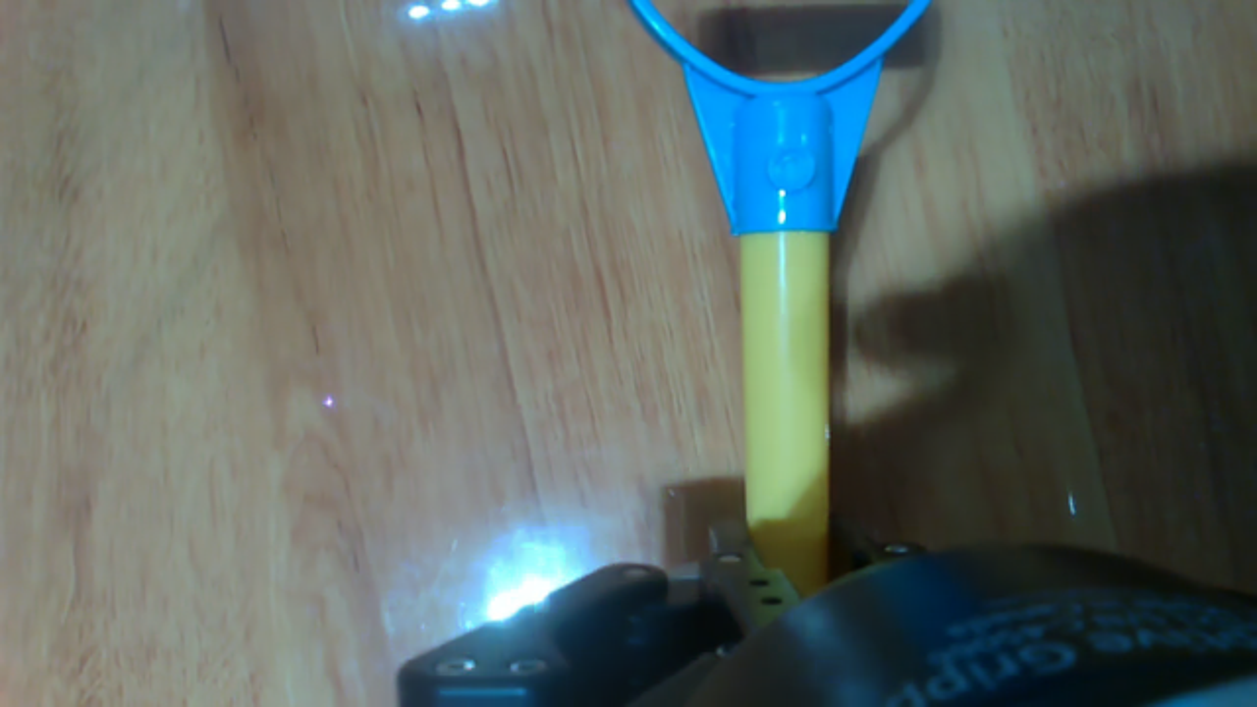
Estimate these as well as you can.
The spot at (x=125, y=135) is 0.0 centimetres above the work surface.
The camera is 29.1 centimetres above the work surface.
